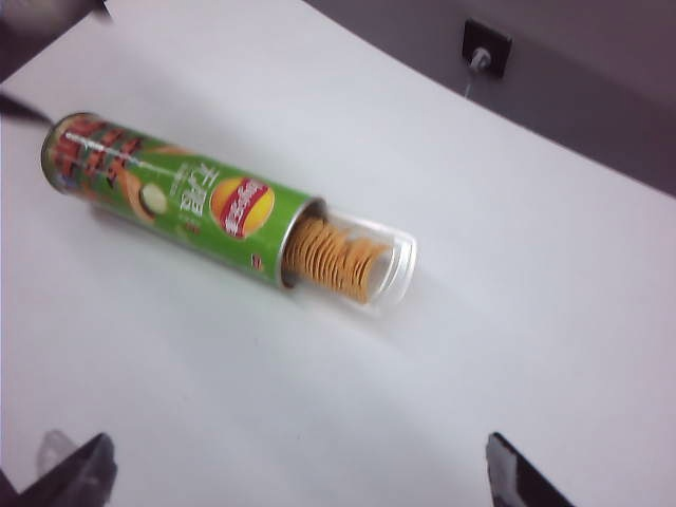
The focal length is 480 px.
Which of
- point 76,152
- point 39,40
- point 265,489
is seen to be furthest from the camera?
point 39,40

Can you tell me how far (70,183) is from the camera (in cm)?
35.6

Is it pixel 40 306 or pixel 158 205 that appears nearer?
pixel 158 205

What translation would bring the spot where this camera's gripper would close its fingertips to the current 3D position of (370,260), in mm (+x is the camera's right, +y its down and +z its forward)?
(26, -32, 209)

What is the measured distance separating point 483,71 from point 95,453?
914 millimetres

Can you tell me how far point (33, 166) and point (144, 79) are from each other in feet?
0.42

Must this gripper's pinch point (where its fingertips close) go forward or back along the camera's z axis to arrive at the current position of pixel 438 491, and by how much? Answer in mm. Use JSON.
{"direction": "forward", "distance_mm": 197}

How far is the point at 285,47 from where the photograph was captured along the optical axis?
45.6 cm

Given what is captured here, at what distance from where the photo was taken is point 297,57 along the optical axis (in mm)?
450

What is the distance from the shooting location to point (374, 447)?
0.31 metres

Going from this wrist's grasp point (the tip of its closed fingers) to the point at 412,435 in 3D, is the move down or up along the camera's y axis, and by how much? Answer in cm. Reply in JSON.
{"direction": "down", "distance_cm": 8.0}

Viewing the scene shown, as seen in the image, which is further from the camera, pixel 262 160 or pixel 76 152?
pixel 262 160

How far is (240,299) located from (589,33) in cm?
62.7

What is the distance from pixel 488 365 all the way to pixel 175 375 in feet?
0.71

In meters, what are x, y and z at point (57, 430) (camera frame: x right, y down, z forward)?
(-0.198, 0.123, 0.333)

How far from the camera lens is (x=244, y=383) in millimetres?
332

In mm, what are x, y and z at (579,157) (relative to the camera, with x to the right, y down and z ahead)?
(181, -72, 372)

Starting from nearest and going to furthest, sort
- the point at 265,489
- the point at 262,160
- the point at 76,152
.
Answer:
the point at 265,489 < the point at 76,152 < the point at 262,160

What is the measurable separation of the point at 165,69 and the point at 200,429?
0.33 metres

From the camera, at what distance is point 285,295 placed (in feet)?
1.17

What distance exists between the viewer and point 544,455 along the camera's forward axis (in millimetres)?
295

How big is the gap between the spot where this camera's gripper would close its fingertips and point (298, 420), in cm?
23.6

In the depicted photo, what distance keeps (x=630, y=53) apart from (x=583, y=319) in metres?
0.51

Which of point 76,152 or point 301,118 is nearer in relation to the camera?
point 76,152

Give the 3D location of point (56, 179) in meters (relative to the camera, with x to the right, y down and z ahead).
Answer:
(-0.214, -0.054, 0.359)

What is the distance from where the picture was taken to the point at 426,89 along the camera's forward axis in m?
0.42

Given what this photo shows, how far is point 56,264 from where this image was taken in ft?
1.27
